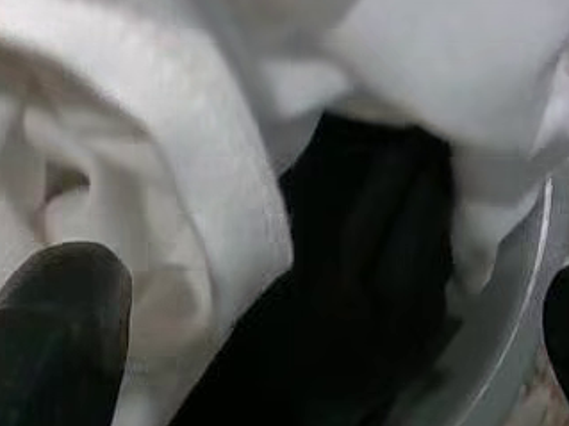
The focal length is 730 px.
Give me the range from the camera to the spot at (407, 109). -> About 144 millimetres
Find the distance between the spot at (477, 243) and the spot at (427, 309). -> About 25 millimetres
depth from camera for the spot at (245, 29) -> About 119 millimetres
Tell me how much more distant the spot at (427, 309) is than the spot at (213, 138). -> About 97 millimetres
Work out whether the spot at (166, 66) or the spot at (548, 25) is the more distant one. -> The spot at (548, 25)
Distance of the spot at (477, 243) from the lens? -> About 210 millimetres
